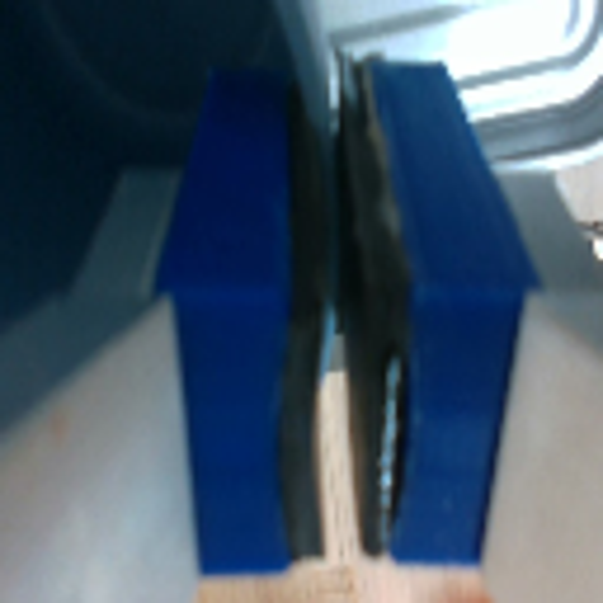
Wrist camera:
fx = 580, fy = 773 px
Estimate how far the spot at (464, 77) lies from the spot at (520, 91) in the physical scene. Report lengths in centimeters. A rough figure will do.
3 cm.
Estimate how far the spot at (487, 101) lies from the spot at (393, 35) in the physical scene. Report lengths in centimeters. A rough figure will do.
5 cm.
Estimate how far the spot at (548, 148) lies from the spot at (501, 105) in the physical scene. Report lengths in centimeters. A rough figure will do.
3 cm.
